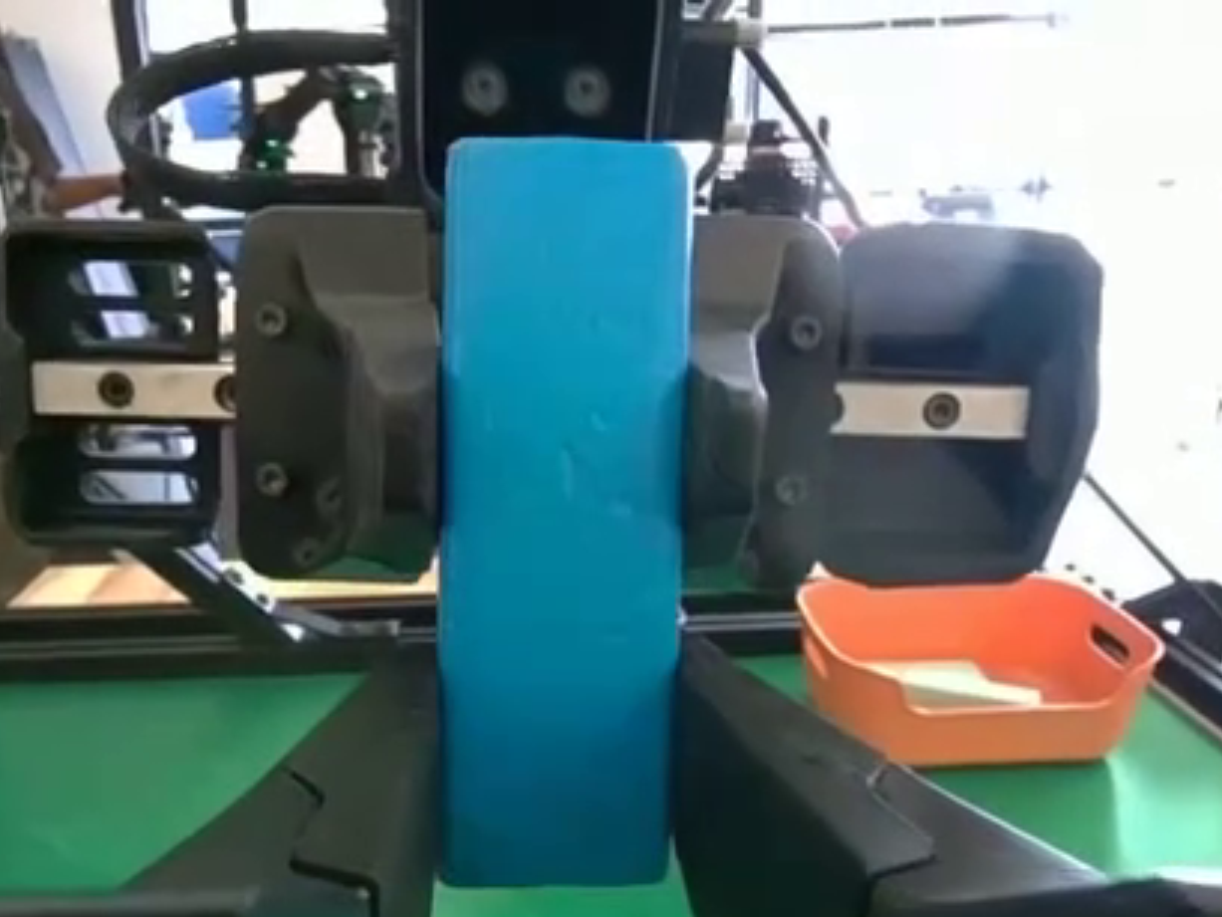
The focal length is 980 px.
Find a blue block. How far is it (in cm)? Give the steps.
Pixel: (566, 213)
Edges: (559, 883), (568, 142)
Apparent span = √((568 − 559)² + (883 − 142)²) = 741 px
Physical span ≈ 7.4 cm
Depth = focal length × physical span / apparent span = 980 × 7.4 / 741 = 9.8 cm
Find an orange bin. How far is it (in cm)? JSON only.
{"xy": [1038, 631], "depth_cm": 52.1}
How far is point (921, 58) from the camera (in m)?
3.659
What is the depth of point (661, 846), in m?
0.098
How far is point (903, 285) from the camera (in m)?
0.168
